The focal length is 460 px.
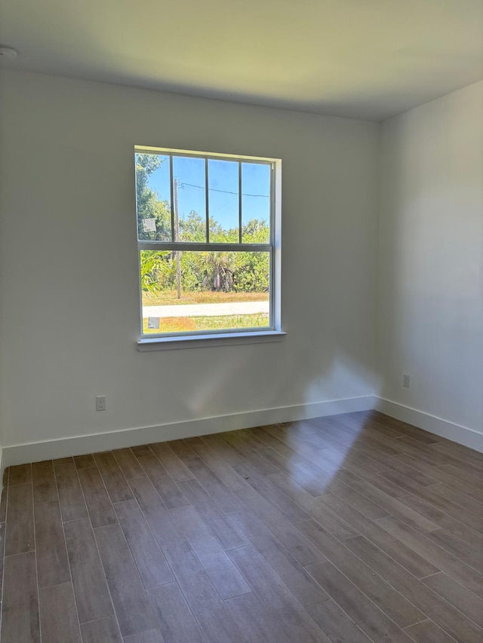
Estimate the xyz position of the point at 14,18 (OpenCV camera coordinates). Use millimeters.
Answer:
(-1160, -1552, 2354)

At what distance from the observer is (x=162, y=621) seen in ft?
5.82

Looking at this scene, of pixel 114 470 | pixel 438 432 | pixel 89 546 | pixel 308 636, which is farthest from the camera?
pixel 438 432

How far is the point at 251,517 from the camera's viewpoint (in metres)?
2.52

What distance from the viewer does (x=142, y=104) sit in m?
3.36

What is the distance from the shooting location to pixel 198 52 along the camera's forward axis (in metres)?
2.76

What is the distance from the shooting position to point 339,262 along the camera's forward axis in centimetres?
420

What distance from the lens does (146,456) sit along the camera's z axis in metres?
3.35

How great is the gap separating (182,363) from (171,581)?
6.07 ft

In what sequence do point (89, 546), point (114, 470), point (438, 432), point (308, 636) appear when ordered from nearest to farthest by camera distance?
point (308, 636) → point (89, 546) → point (114, 470) → point (438, 432)

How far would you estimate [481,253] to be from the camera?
133 inches

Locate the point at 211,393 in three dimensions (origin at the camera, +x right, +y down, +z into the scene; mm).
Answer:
(-245, 596, 3787)

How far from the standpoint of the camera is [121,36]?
2561 mm

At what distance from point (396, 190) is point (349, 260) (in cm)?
73

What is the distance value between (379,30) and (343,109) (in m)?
1.35

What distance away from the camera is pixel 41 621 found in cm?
178

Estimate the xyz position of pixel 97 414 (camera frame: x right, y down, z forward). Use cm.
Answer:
(-107, 69, 343)

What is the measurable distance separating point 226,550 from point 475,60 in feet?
10.7

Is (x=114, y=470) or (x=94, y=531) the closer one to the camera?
(x=94, y=531)

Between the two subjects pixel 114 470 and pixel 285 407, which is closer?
pixel 114 470

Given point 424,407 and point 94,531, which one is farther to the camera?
point 424,407

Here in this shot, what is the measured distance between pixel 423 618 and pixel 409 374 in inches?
98.5

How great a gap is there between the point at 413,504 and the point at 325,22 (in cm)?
269
